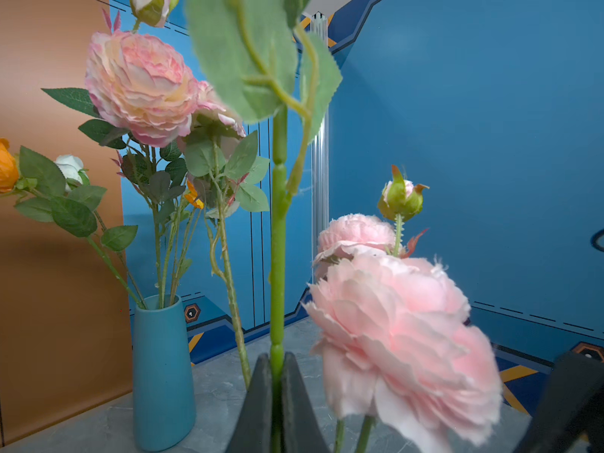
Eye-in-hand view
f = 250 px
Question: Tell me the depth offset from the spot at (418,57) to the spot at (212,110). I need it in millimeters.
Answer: -440 mm

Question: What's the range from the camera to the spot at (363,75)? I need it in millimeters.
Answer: 764 mm

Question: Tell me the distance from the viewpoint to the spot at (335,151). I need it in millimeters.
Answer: 858 mm

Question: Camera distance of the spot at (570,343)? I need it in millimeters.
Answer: 517 mm

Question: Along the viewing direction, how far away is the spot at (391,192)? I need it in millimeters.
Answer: 197 mm

